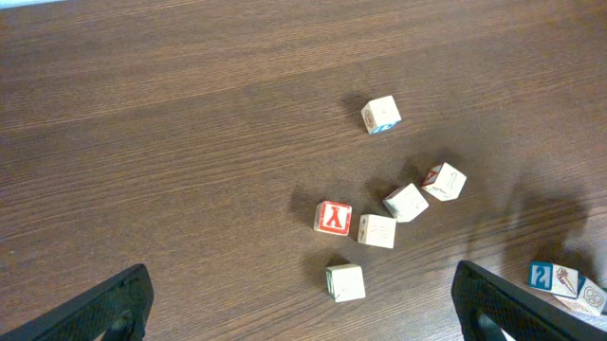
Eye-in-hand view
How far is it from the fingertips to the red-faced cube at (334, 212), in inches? about 9 inches
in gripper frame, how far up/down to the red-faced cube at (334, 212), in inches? down: 4 inches
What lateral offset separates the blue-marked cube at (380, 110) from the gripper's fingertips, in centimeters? right: 8 centimeters
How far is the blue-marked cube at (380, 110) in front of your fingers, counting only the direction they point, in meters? about 0.27 meters
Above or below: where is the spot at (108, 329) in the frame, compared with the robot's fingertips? below
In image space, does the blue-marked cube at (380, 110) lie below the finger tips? no
